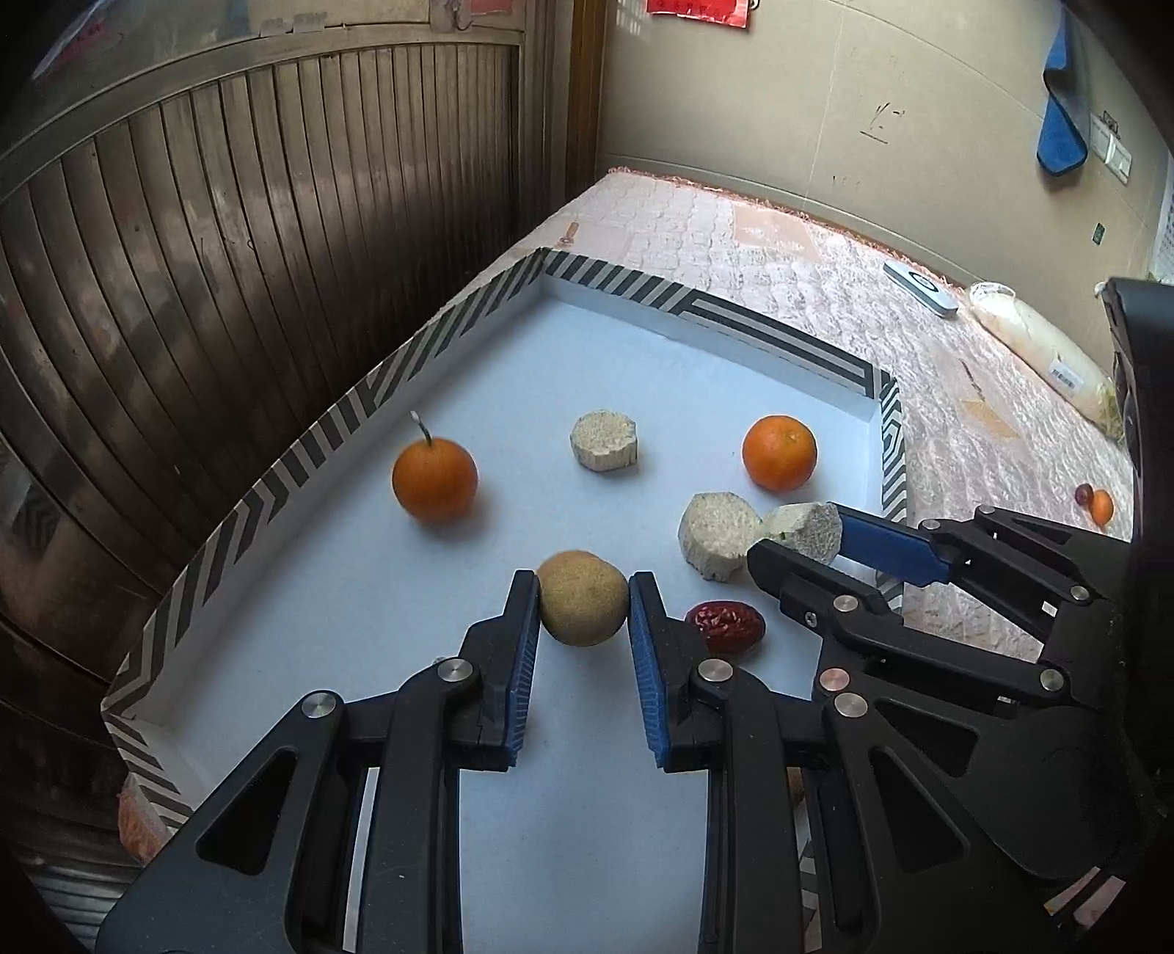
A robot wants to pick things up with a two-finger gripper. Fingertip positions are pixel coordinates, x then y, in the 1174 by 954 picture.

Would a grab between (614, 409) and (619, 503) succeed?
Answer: Yes

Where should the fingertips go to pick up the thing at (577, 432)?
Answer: [[545, 443], [660, 460]]

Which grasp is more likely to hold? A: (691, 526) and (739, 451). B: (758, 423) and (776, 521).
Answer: B

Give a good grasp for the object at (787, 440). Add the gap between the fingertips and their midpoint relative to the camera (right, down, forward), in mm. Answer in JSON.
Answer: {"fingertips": [[719, 437], [821, 502]], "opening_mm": 56, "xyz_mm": [86, -5, 192]}

